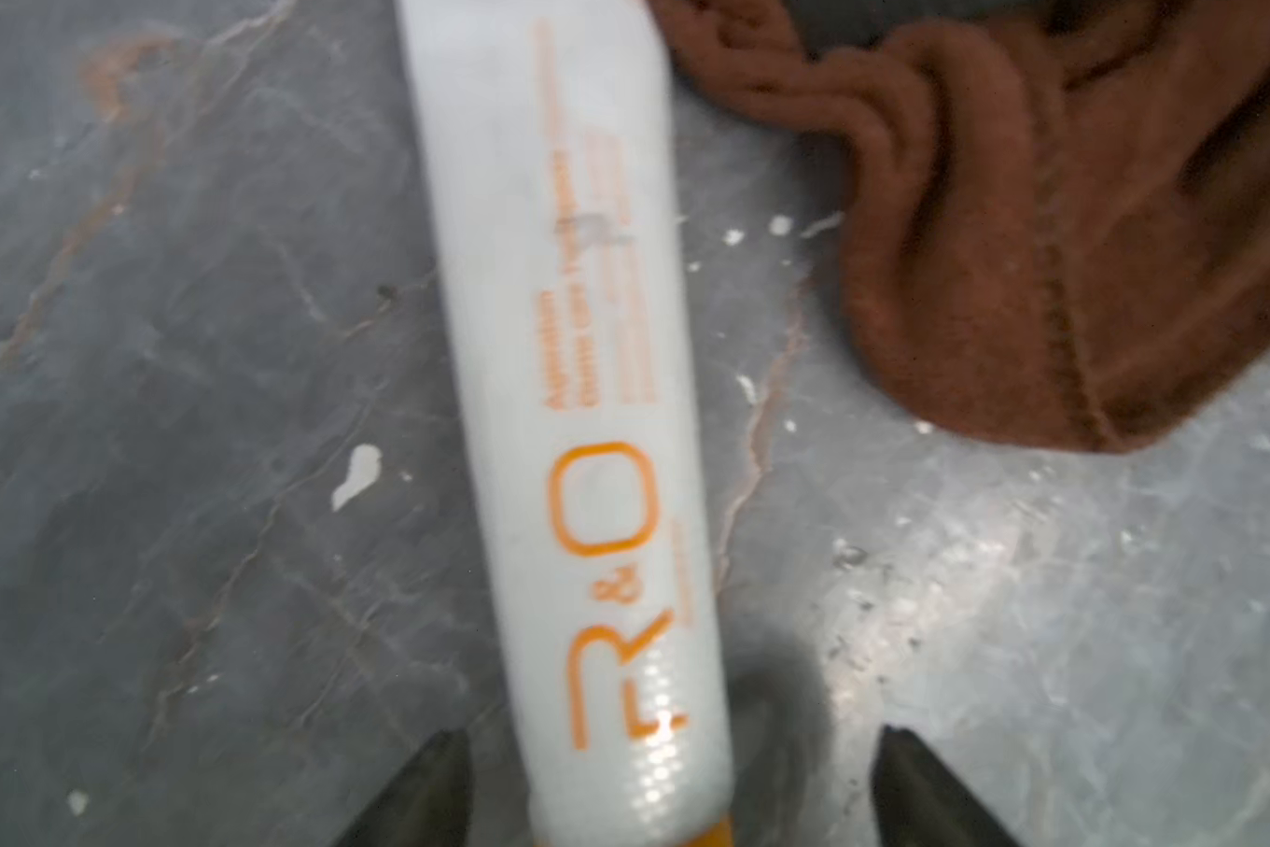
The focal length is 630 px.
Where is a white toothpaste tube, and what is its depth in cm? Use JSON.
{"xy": [528, 33], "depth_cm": 10.3}
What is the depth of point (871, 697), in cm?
11.3
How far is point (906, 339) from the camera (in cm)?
10.8
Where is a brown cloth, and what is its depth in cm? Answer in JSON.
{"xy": [1151, 161], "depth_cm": 11.3}
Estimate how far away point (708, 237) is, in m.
0.12
